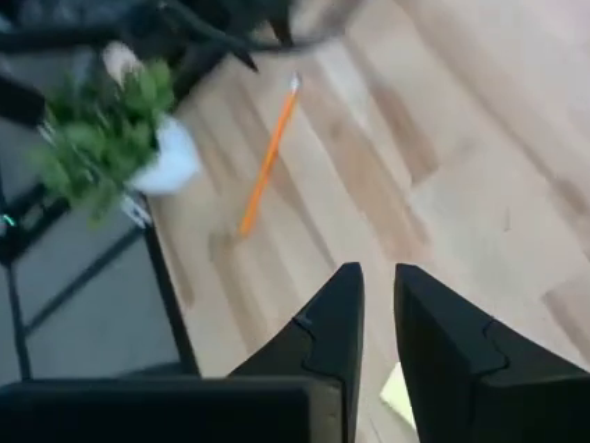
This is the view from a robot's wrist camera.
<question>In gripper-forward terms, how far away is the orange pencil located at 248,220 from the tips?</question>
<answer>~0.346 m.</answer>
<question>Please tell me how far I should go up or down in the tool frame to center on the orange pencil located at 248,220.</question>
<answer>Down: 0.120 m.</answer>
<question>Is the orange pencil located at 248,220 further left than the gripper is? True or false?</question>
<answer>True.</answer>
